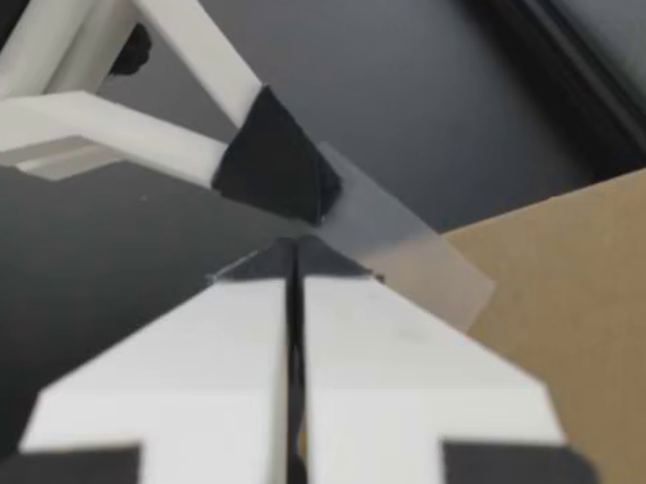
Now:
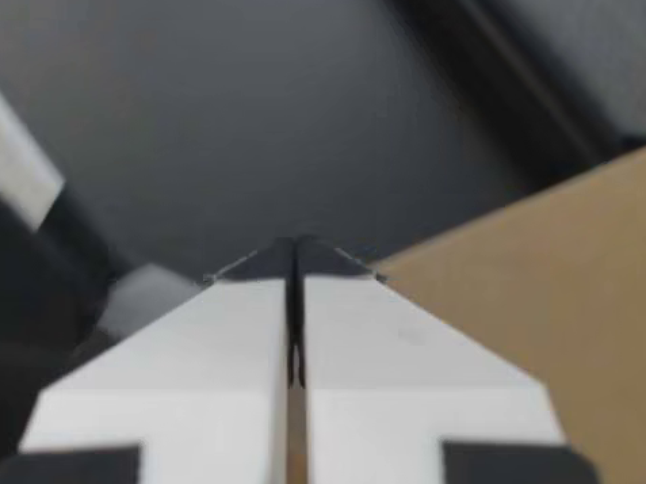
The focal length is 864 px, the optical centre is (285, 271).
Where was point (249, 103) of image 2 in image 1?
[359, 113]
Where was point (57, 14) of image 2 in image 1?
hidden
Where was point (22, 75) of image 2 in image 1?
[163, 77]
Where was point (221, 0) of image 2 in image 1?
[336, 24]
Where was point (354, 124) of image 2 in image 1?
[450, 136]
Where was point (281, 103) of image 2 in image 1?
[386, 114]
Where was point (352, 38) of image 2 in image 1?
[450, 63]
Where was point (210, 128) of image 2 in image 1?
[324, 131]
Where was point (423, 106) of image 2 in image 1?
[511, 124]
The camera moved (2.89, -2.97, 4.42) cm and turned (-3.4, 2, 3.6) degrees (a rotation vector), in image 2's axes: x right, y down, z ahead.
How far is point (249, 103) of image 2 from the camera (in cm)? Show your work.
Match in image 1: (359, 113)
Lens distortion: small
With the camera's turn undone = (359, 113) rotated by (3.4, -2, -3.6) degrees = (318, 56)
Disparity in x = 318 - 249 = 69 px
Pixels from centre = 318 - 285 = 33 px
Depth = (focal length * move right - pixels from centre * move ahead) / disparity = (864 * 2.89 - 33 * 4.42) / 69 = (2496.96 - 145.86) / 69 = 2351.1 / 69 = 34.1 cm
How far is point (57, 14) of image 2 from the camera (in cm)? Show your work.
Match in image 1: hidden, so can't triangulate
Depth: about 35.6 cm
